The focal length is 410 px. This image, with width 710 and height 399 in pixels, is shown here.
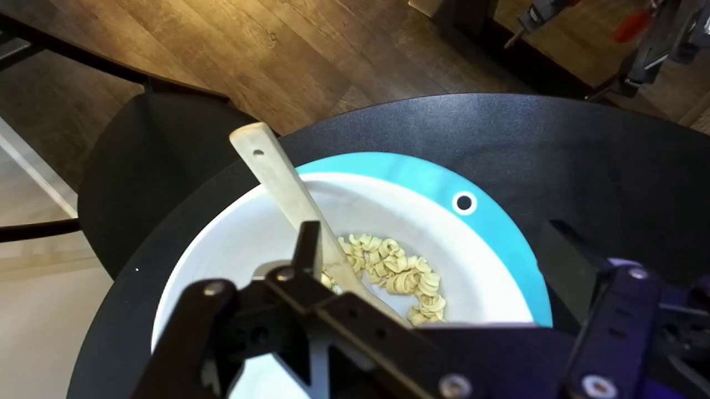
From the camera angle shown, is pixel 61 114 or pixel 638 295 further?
pixel 61 114

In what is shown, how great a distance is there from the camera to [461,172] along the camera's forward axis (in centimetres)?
42.0

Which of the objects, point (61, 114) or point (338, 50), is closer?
point (338, 50)

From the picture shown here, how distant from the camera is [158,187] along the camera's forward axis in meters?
0.81

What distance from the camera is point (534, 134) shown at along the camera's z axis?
0.40m

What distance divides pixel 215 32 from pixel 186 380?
1.38 meters

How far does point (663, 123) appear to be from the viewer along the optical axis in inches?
14.92

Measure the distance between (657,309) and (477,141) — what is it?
0.34m

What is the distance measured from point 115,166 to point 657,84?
4.264 feet

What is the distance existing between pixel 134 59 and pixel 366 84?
78.5 cm

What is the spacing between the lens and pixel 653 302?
0.10m

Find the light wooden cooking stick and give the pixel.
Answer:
[291,194]

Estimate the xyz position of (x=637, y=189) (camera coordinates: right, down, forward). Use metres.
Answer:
(0.266, -0.010, 0.387)

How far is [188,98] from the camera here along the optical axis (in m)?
0.79

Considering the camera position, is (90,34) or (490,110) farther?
(90,34)

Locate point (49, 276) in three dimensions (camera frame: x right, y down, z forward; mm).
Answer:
(-847, 209, 1120)

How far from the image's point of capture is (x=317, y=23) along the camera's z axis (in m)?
1.20

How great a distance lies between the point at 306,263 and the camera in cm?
12.6
